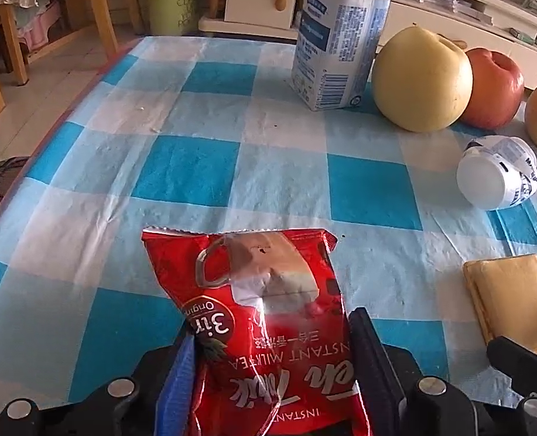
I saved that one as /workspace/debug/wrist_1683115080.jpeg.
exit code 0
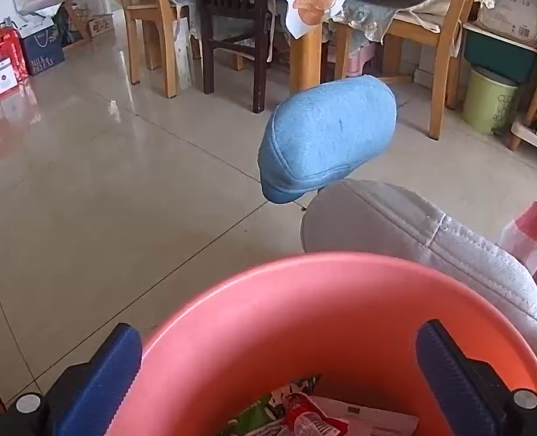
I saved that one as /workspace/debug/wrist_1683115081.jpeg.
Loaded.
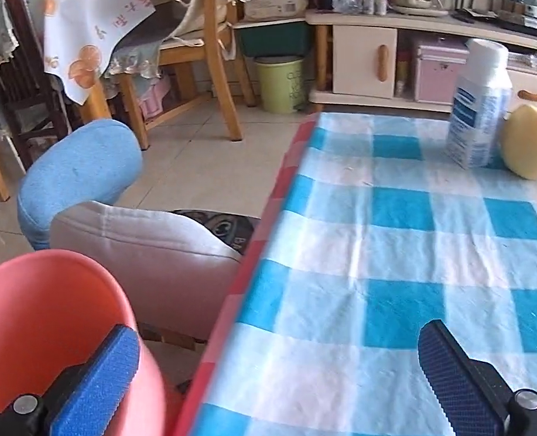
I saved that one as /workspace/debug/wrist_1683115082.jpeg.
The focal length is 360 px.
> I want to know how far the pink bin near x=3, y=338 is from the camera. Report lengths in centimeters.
roughly 22.7cm
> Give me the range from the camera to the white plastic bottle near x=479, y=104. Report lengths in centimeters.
roughly 29.1cm
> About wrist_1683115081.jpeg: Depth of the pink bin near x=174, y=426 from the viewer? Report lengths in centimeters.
roughly 17.2cm
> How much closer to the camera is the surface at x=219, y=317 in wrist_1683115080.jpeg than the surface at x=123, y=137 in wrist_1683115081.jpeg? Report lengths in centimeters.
117.5cm
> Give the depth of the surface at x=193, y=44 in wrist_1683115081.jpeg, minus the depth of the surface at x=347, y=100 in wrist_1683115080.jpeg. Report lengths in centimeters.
117.6cm
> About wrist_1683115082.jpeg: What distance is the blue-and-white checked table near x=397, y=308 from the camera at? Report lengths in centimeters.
roughly 22.2cm
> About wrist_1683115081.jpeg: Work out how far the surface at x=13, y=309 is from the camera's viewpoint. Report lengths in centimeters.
roughly 73.0cm
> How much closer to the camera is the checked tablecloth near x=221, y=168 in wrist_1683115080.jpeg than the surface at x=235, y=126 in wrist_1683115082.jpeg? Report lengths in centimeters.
114.2cm
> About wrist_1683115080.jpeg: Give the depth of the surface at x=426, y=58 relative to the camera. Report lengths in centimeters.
roughly 20.9cm
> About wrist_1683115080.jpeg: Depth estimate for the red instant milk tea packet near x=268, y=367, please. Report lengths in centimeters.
roughly 10.3cm
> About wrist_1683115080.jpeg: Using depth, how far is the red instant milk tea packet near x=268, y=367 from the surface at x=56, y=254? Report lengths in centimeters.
roughly 12.6cm
